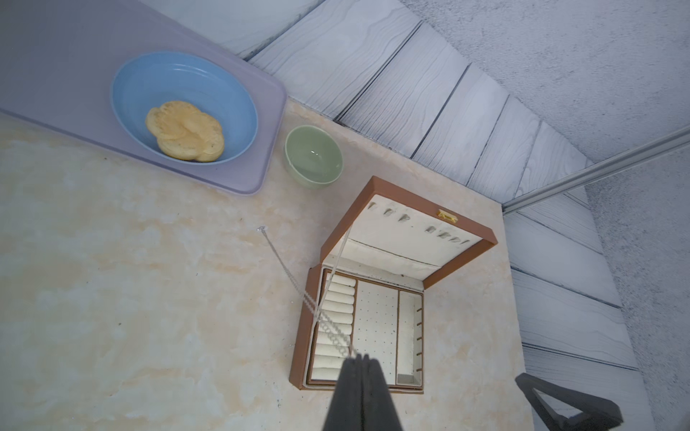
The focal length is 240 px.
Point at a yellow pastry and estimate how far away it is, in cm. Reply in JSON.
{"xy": [185, 131], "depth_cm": 36.7}
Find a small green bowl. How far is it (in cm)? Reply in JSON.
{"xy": [313, 156], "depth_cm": 48.9}
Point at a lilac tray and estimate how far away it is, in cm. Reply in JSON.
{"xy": [242, 179], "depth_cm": 42.3}
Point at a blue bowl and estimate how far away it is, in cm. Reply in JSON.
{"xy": [186, 75], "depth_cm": 41.5}
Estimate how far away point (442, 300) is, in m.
0.577
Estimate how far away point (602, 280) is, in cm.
60.8
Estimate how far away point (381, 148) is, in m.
0.621
